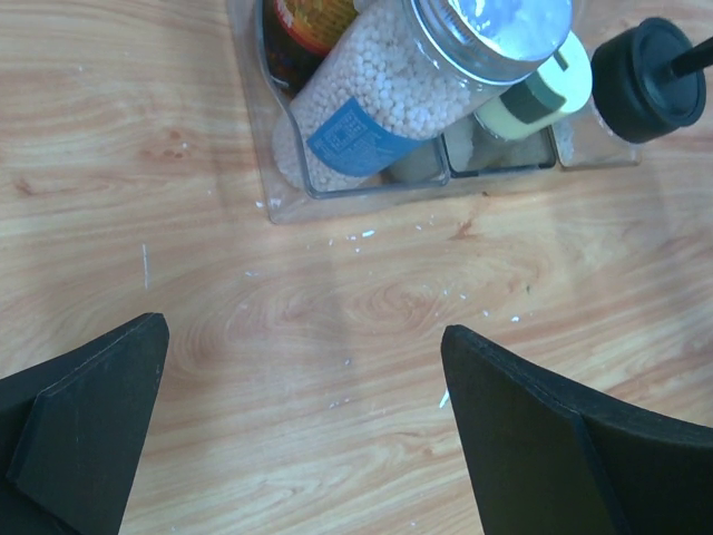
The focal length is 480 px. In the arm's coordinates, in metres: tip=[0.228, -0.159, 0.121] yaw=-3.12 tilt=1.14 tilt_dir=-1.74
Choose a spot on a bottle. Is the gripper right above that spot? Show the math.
Bottle: at (648, 95)
Spot straight below the gripper: (223, 351)
Gap right in the picture: about 0.184 m
Gap up in the picture: about 0.129 m
Picture right, in the arm's axes = (cos(yaw), sin(yaw)) = (cos(-3.12), sin(-3.12)) = (-1.000, -0.022)
Picture up, in the arm's axes = (-sin(yaw), cos(yaw)) = (0.022, -1.000)
Move = gap right * picture right + gap up * picture up = 0.184 * (-1.000, -0.022) + 0.129 * (0.022, -1.000) = (-0.181, -0.133) m
Target = tip + move = (0.228, -0.159) + (-0.181, -0.133) = (0.047, -0.292) m
Distance to move = sqrt((-0.181)^2 + (-0.133)^2) = 0.225 m
Lined up (within 0.02 m)? 0.225 >= 0.02, so no
